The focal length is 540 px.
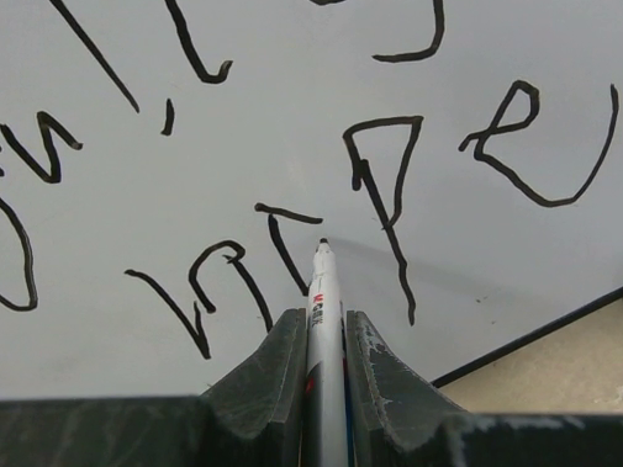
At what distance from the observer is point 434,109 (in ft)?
0.581

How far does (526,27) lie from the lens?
0.166 metres

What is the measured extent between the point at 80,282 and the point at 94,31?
0.295 ft

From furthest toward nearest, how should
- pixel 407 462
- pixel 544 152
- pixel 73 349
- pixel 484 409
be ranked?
pixel 484 409 > pixel 73 349 > pixel 544 152 > pixel 407 462

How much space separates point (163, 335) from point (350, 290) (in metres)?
0.076

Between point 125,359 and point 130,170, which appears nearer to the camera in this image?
point 130,170

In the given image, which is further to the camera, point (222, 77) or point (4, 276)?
point (4, 276)

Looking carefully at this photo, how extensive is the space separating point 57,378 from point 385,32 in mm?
182

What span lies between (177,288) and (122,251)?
2.4cm

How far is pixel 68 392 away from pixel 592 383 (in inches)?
9.18

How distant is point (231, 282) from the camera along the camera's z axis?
205 millimetres

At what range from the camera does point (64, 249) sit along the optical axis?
0.190 m

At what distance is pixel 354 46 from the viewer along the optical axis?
164 mm

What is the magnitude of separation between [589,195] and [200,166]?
0.478 ft

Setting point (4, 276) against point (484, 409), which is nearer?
point (4, 276)

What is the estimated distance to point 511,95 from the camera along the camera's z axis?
0.581 ft

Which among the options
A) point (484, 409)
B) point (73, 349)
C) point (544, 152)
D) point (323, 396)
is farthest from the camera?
point (484, 409)

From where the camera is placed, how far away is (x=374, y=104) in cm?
17.5

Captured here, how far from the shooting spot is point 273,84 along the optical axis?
0.551 feet

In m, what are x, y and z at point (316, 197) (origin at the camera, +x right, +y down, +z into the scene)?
(0.002, -0.013, 0.190)

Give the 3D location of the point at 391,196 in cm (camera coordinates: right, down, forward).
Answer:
(2.9, -1.3, 19.3)

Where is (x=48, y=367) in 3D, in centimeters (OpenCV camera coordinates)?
(-10.4, 5.3, 21.6)

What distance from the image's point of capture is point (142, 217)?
0.187 meters
